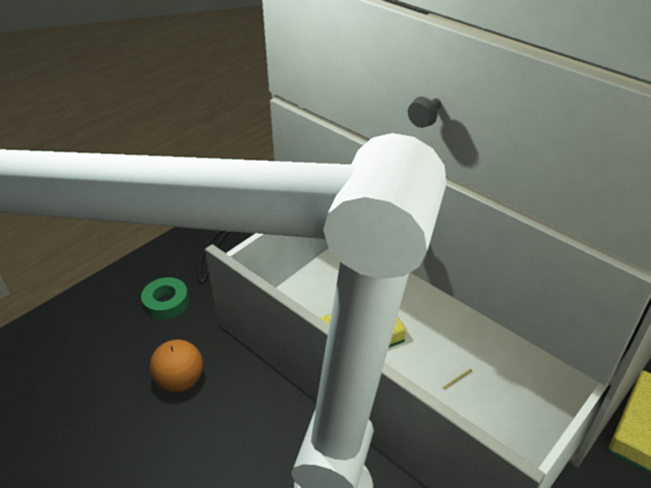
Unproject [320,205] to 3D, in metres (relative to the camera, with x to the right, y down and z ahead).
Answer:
(-0.003, -0.024, 0.395)

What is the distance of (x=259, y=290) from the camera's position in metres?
0.734

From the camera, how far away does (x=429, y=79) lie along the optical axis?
1.873 ft

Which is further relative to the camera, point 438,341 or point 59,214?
point 438,341

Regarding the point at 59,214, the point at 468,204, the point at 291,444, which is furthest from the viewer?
the point at 291,444

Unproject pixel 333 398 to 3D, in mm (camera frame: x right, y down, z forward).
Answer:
(6, 127, 525)

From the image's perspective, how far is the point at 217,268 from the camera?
784mm

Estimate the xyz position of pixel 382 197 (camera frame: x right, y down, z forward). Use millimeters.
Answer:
(32, -26, 362)

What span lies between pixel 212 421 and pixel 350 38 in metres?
0.469

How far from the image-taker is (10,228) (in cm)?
221.4

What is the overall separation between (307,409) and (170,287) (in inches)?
10.96

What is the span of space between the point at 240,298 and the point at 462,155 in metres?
0.334

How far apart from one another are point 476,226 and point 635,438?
0.320m

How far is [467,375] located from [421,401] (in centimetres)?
20.8

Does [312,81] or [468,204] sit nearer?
[468,204]

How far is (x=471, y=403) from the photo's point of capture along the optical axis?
77.6cm

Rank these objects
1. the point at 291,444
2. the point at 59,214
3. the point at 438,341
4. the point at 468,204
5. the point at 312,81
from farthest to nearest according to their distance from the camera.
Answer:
1. the point at 438,341
2. the point at 291,444
3. the point at 312,81
4. the point at 468,204
5. the point at 59,214

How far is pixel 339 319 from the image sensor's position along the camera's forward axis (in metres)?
0.464

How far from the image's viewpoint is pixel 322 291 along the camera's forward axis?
91.7cm

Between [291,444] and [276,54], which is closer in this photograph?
[276,54]

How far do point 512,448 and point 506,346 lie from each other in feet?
0.493

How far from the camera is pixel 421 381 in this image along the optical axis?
0.800m

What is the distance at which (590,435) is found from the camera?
0.681m
